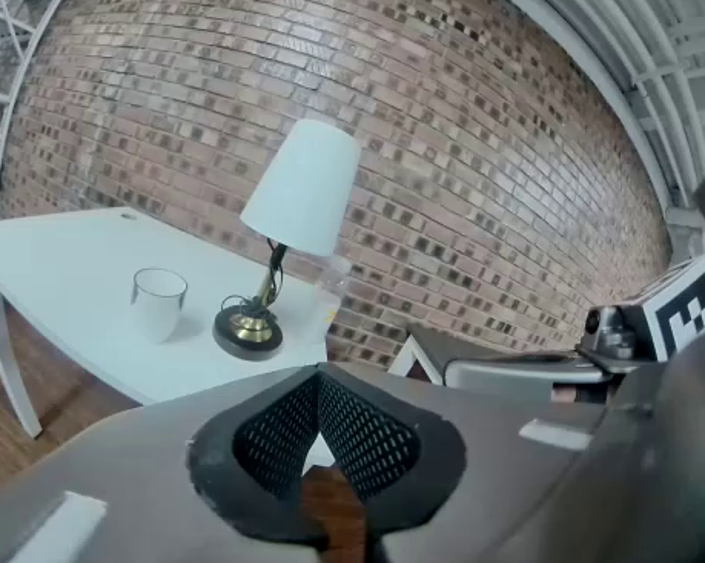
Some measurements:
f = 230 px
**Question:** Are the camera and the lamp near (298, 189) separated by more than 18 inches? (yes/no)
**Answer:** no

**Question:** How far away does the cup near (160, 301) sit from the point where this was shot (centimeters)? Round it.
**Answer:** roughly 24 centimeters

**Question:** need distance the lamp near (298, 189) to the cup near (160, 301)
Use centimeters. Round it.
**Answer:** roughly 23 centimeters

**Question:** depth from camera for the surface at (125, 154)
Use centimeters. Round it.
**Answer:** roughly 52 centimeters

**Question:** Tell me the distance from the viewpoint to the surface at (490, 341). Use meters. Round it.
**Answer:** roughly 1.07 meters

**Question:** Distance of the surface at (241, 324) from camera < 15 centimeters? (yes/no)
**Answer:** no

